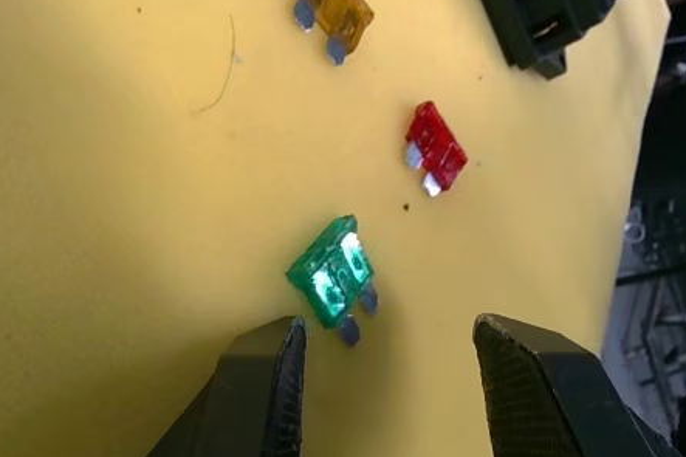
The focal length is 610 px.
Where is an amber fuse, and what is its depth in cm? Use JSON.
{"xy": [333, 3], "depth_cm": 12.4}
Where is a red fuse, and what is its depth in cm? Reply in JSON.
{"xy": [434, 149], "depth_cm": 14.6}
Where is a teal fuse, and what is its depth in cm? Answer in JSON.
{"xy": [330, 271], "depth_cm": 10.8}
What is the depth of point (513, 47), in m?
0.20
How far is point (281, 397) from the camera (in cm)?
7.4
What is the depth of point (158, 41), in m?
0.10
